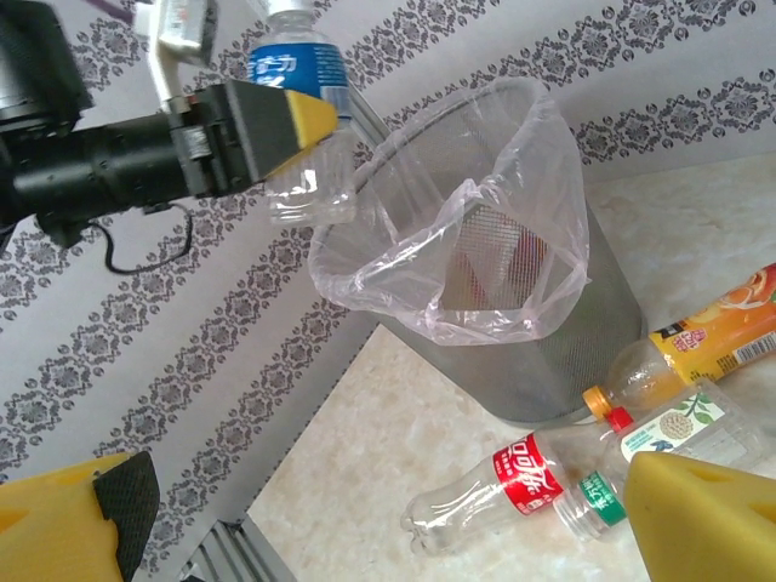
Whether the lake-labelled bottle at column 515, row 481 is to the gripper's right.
yep
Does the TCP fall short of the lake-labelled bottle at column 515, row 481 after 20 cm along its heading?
yep
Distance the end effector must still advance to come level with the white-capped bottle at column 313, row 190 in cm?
approx. 25.4 cm
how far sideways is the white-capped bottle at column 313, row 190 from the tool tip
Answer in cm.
5.0 cm to the left
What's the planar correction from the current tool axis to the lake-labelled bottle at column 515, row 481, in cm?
11.4 cm to the right; 26.0 cm down
